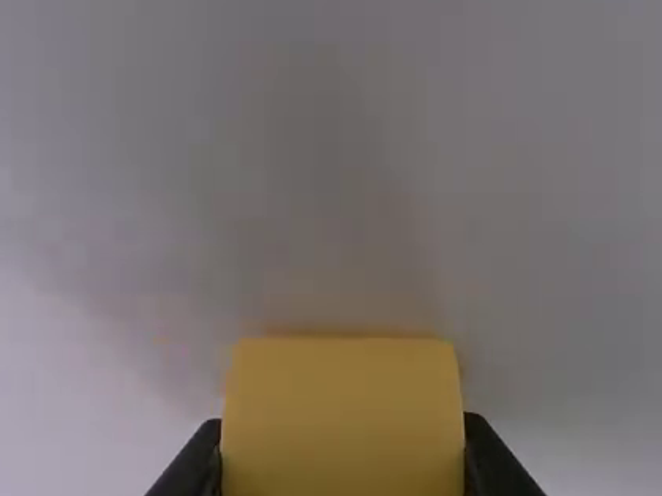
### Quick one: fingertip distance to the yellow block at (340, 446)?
Something like 1.4 centimetres.

